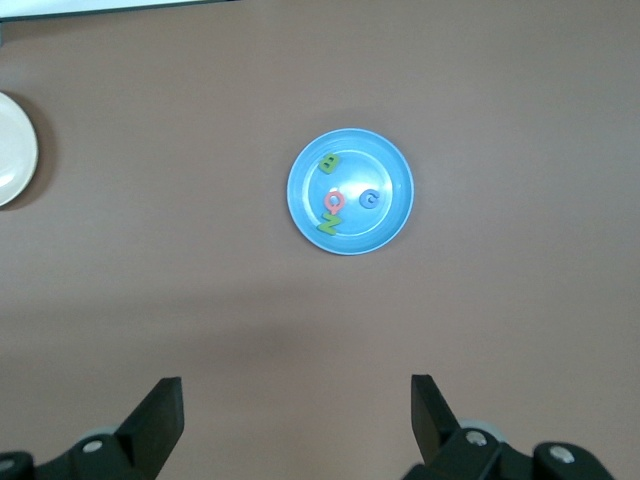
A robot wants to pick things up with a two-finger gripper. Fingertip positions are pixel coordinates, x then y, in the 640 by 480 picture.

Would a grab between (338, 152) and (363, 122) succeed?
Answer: No

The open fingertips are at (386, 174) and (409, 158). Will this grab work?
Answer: Yes

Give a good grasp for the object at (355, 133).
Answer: [[320, 204], [341, 195]]

